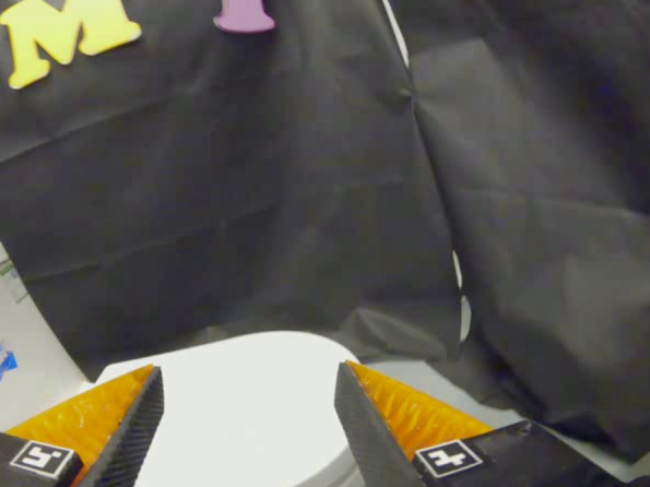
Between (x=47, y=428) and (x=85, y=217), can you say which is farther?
(x=85, y=217)

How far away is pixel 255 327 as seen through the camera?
110.9 cm

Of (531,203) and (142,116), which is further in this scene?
(142,116)

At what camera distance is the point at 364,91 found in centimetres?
87.1

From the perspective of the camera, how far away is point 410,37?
2.336 feet

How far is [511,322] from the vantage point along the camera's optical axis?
763 mm

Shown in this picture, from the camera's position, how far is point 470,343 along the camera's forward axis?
99.7 centimetres

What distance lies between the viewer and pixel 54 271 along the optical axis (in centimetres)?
82.0

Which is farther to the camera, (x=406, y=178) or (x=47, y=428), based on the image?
(x=406, y=178)

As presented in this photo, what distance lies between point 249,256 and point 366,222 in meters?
0.367

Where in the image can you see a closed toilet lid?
[235,429]

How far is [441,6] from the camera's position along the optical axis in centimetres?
56.1

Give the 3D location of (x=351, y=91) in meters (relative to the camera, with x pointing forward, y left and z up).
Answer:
(0.875, -0.088, 0.469)

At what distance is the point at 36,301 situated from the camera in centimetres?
82.2

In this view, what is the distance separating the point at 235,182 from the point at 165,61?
16.98 inches

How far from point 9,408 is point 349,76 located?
1095 millimetres

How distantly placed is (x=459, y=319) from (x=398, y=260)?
294 mm

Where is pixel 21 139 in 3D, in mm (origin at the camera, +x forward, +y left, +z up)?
(648, 808, 330)
